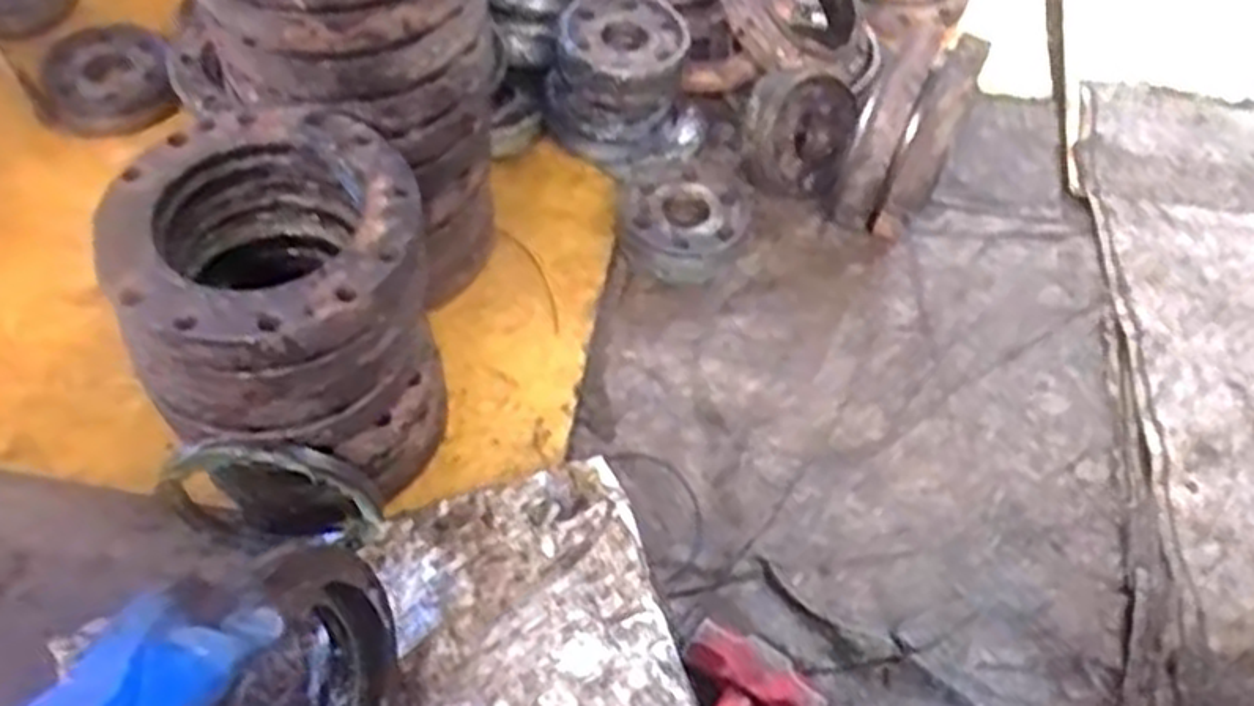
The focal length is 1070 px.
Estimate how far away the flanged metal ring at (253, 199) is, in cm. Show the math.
Endpoints: (93, 240), (421, 240)
True span ≈ 21.3 cm
Apparent span = 421 − 93 = 328 px
Depth = focal length × true span / apparent span = 1070 × 21.3 / 328 = 69.5 cm
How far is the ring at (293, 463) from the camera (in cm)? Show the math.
Endpoints: (160, 472), (382, 507)
True span ≈ 16.2 cm
Apparent span = √((382 − 160)² + (507 − 472)²) = 225 px
Depth = focal length × true span / apparent span = 1070 × 16.2 / 225 = 77.0 cm
